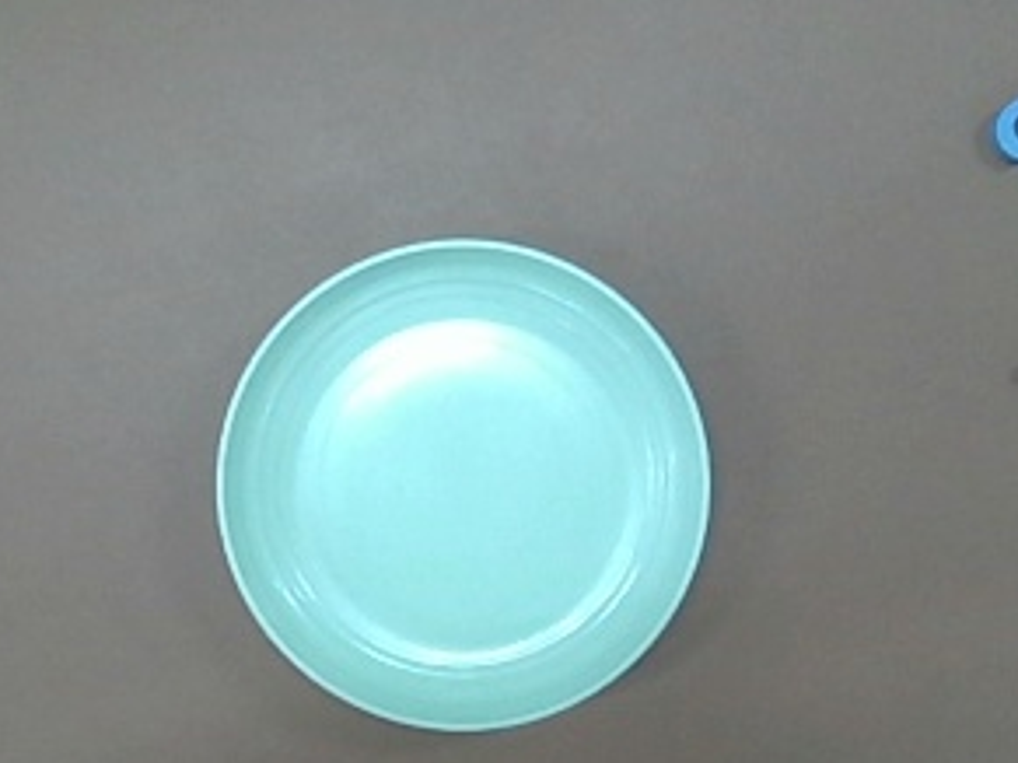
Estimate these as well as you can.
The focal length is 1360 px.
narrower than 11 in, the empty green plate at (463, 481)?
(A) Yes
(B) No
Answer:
A
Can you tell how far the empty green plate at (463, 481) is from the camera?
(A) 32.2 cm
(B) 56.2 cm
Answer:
B
